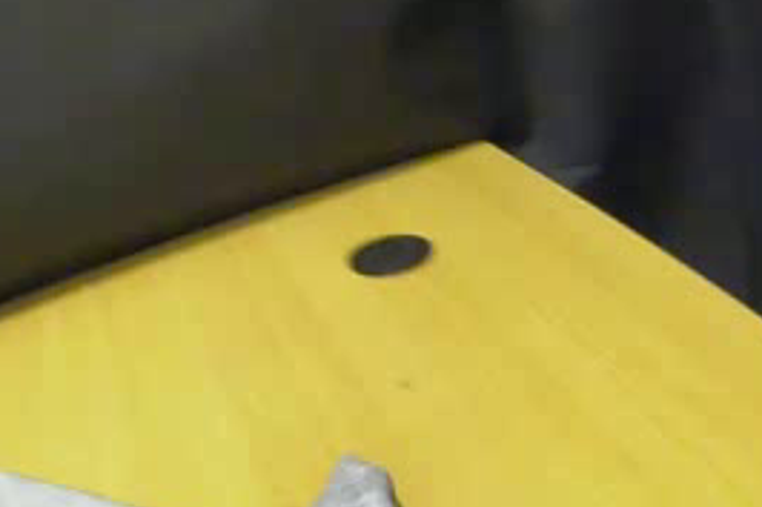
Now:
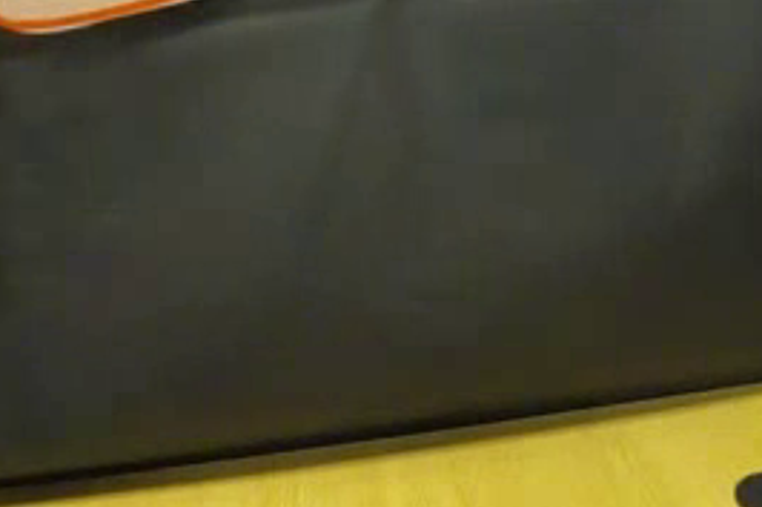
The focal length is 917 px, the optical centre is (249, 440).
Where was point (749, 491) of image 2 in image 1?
[362, 256]
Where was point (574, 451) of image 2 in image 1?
[198, 262]
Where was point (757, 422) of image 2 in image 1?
[376, 199]
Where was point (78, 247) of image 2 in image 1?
out of view
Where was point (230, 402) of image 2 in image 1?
out of view
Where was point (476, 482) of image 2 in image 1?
[112, 306]
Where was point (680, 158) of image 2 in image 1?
out of view
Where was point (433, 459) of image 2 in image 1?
[76, 297]
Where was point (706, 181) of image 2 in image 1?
[267, 4]
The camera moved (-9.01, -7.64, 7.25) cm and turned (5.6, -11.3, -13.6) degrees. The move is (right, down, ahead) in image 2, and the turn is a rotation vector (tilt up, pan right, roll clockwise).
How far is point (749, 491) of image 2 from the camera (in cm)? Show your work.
Match in image 1: (362, 256)
Lens distortion: too large to triangulate
Depth by eye ≈ 48.2 cm
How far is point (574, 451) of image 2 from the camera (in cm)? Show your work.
Match in image 1: (198, 262)
Lens distortion: too large to triangulate
Depth by eye ≈ 55.3 cm
